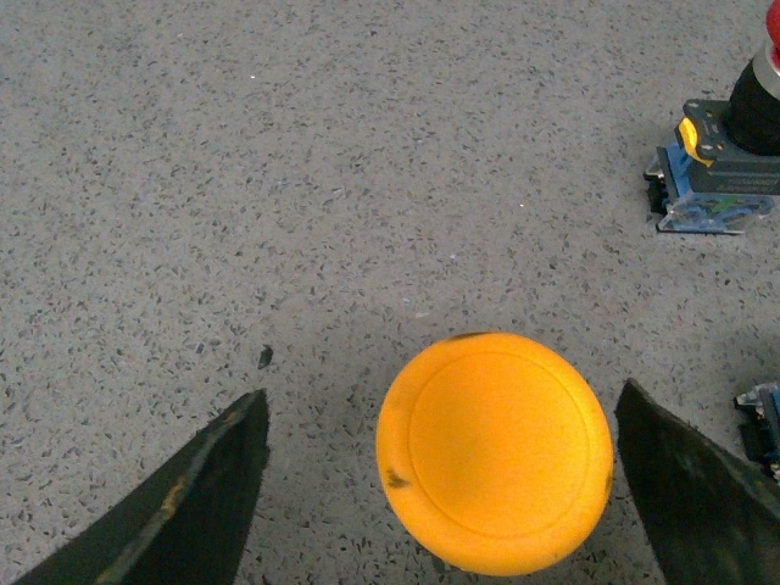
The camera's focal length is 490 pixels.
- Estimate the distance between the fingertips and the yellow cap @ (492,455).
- My estimate: 0.03 meters.
